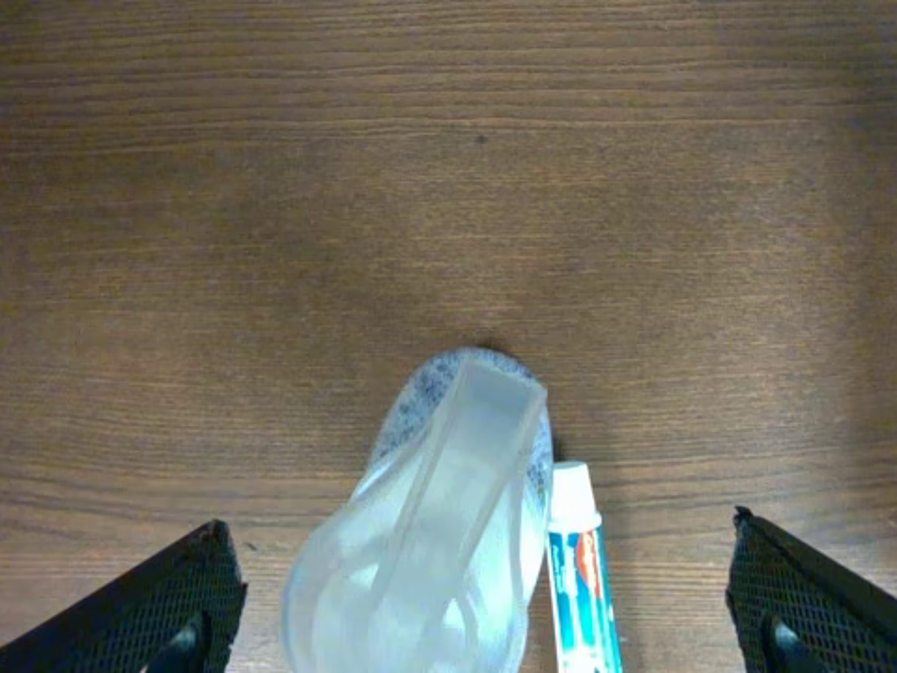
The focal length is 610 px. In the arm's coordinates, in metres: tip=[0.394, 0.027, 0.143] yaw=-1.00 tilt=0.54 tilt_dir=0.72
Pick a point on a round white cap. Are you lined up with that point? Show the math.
Round white cap: at (572, 501)
Where the gripper would land: (483, 552)
Offset right in the picture: about 0.020 m
Offset up in the picture: about -0.017 m (measured in the arm's xy plane; from this camera angle, the point appears above the landing spot)
Picture right, in the arm's axes = (cos(yaw), sin(yaw)) = (cos(-1.00), sin(-1.00)) = (0.540, -0.841)
Picture up, in the arm's axes = (-sin(yaw), cos(yaw)) = (0.841, 0.540)
Move = offset right * picture right + offset up * picture up = 0.020 * (0.540, -0.841) + (-0.017) * (0.841, 0.540) = (-0.003, -0.026) m
Goal = tip + move = (0.394, 0.027) + (-0.003, -0.026) = (0.391, 0.001) m
Length of the move = sqrt((-0.003)^2 + (-0.026)^2) = 0.026 m
Lined up (within 0.02 m)? 0.026 >= 0.02, so no
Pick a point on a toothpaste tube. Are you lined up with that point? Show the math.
Toothpaste tube: at (576, 563)
Where the gripper would land: (483, 552)
Offset right in the picture: about 0.021 m
Offset up in the picture: about -0.039 m
Picture right, in the arm's axes = (cos(yaw), sin(yaw)) = (cos(-1.00), sin(-1.00)) = (0.540, -0.841)
Picture up, in the arm's axes = (-sin(yaw), cos(yaw)) = (0.841, 0.540)
Move = offset right * picture right + offset up * picture up = 0.021 * (0.540, -0.841) + (-0.039) * (0.841, 0.540) = (-0.021, -0.039) m
Goal = tip + move = (0.394, 0.027) + (-0.021, -0.039) = (0.373, -0.012) m
Length of the move = sqrt((-0.021)^2 + (-0.039)^2) = 0.044 m
Lined up (within 0.02 m)? 0.044 >= 0.02, so no
